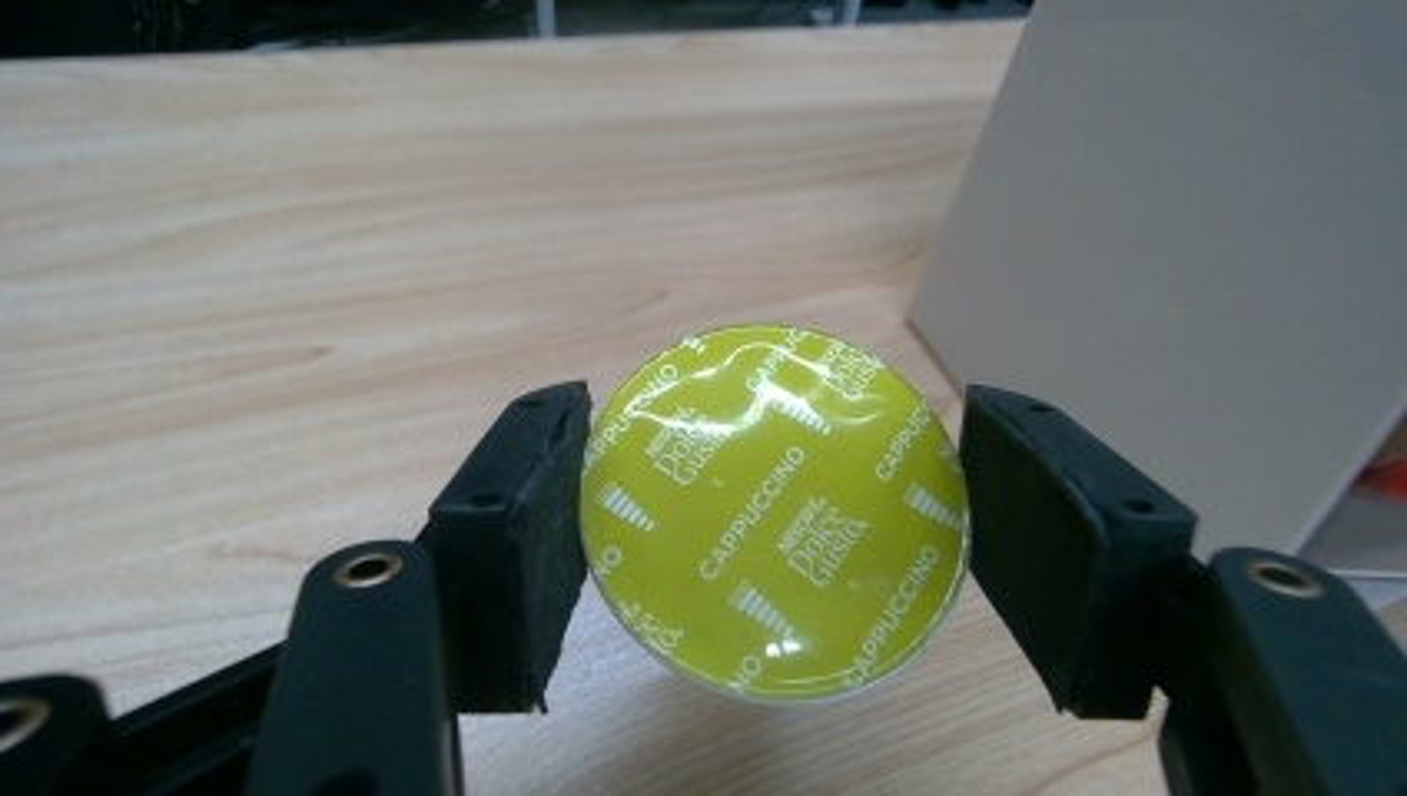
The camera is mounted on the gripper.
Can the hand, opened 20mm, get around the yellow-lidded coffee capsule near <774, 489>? Nope.
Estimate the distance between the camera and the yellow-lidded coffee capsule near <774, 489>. About 83mm.
